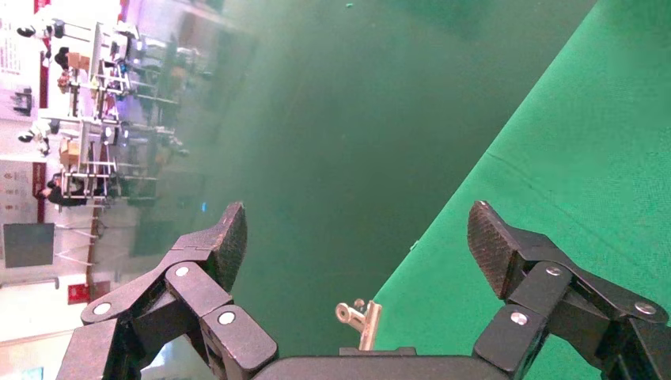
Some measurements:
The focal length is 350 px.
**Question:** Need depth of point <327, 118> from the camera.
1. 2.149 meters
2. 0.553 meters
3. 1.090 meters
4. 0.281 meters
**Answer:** 2

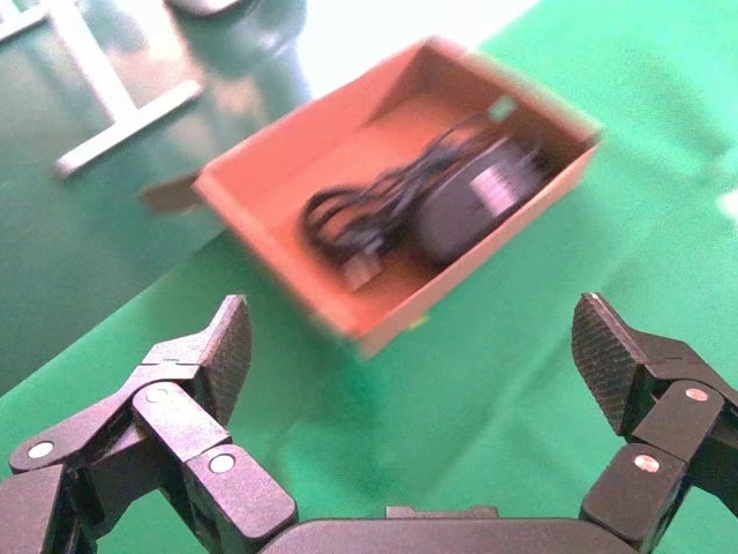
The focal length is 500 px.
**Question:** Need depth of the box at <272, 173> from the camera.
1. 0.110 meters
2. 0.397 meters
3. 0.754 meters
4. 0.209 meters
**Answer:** 2

